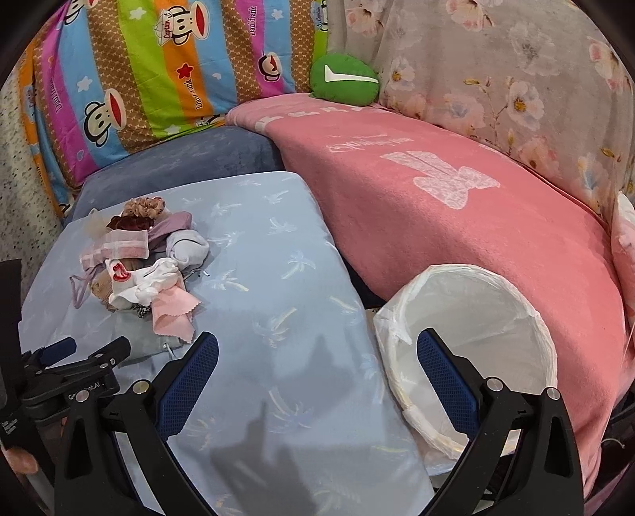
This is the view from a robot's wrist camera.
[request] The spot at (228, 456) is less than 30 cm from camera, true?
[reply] Yep.
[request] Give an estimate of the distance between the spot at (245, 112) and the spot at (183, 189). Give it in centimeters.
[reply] About 58.8 cm.
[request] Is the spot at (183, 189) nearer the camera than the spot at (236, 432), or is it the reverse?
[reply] The spot at (236, 432).
